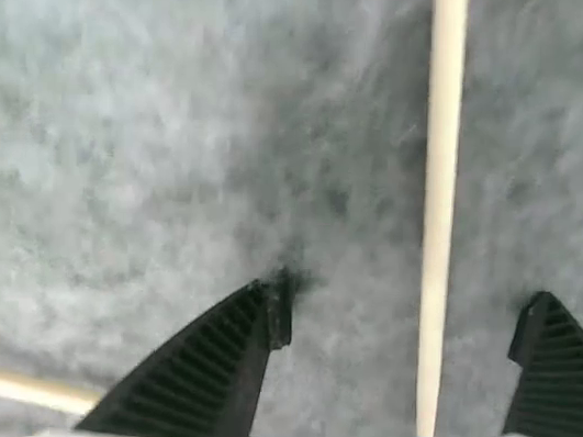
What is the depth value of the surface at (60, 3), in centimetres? around 9.4 cm
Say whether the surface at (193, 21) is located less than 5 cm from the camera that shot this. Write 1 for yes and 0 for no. 0
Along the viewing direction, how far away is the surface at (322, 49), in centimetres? around 9.3 cm
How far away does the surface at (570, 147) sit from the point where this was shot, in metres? around 0.096 m
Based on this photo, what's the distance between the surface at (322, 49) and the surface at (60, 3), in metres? around 0.049 m
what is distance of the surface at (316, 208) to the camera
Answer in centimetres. around 10.7 cm
